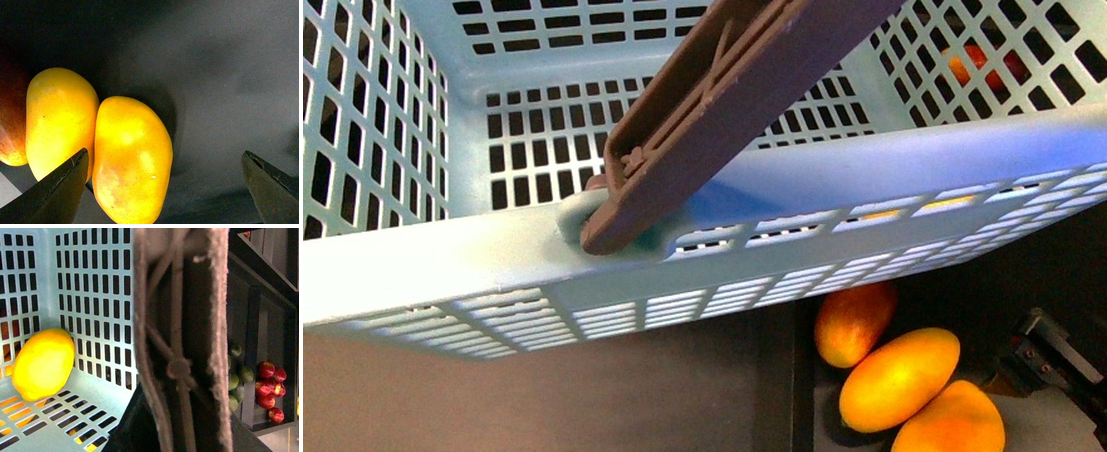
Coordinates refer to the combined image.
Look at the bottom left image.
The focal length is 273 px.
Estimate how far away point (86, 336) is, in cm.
31.8
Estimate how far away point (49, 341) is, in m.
0.31
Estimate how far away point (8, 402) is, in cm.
30.3
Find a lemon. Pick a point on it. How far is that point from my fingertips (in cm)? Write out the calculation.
Where the fingertips would meet: at (168, 359), depth ≈ 10.2 cm
Lemon: at (44, 364), depth ≈ 29.4 cm
Ahead = object depth − fingertip depth = 29.4 − 10.2 = 19.2 cm
Right of the fingertips ≈ -11.5 cm
Down from the fingertips ≈ 4.1 cm
Distance = √(ahead² + right² + down²) = √(19.2² + (-11.5)² + 4.1²) = 22.8 cm
